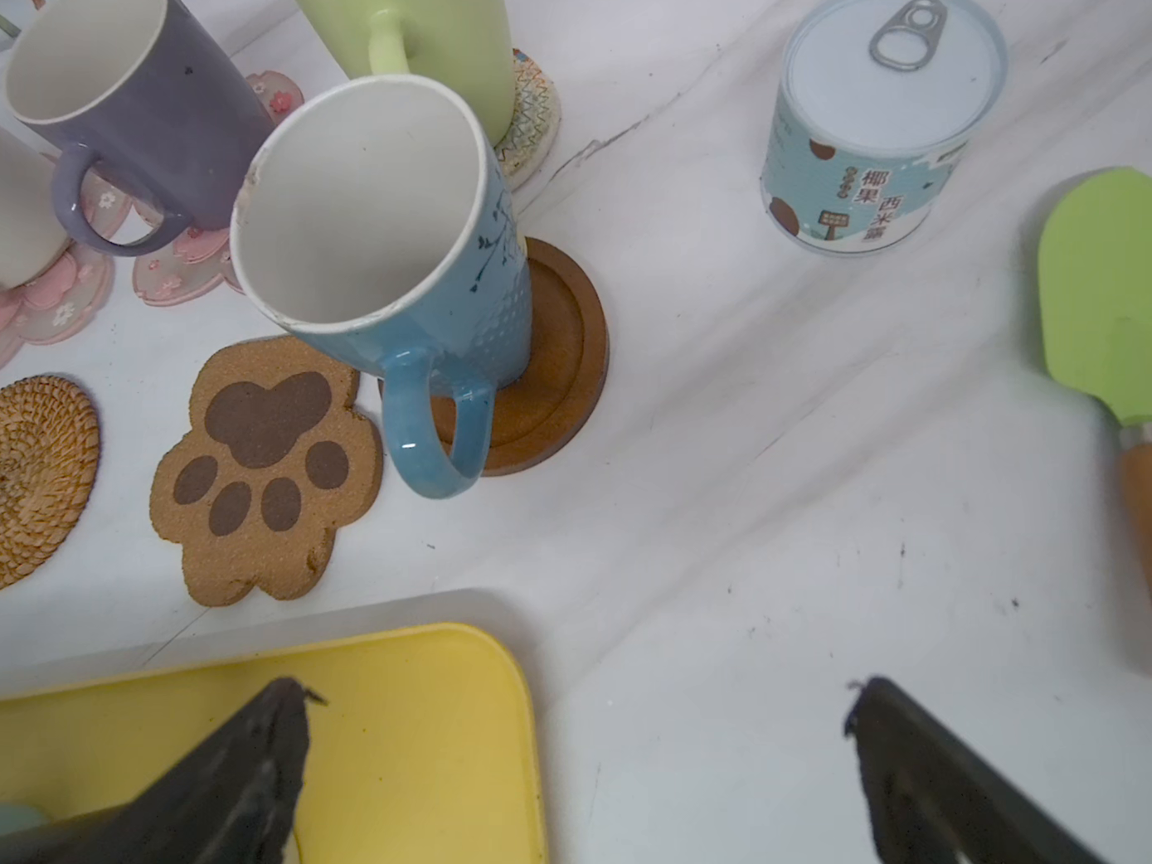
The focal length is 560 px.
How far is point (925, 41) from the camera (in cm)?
20.1
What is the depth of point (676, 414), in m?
0.239
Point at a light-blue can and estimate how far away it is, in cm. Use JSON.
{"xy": [883, 120], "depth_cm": 19.5}
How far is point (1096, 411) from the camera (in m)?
0.209
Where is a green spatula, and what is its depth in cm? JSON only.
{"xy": [1151, 303], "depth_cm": 21.2}
